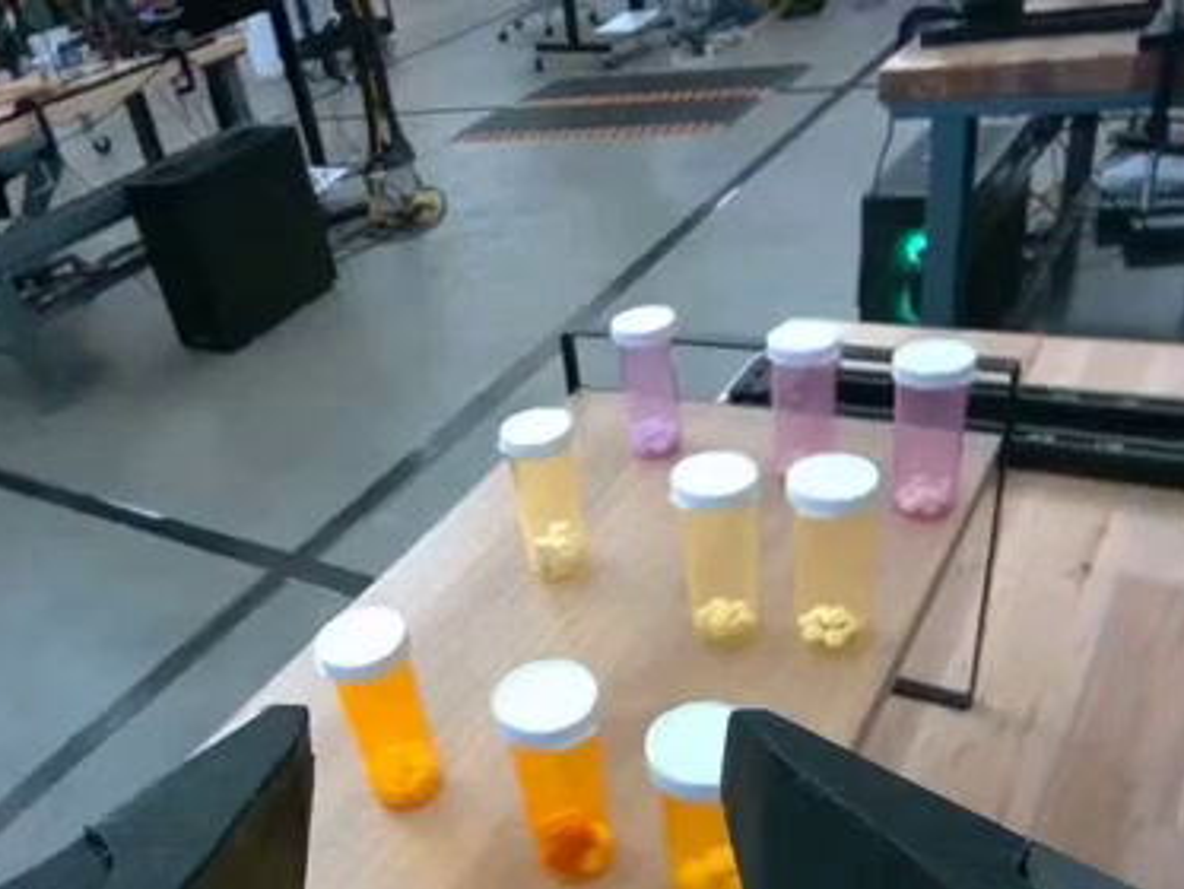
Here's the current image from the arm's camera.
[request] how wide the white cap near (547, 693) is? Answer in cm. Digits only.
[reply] 2.5
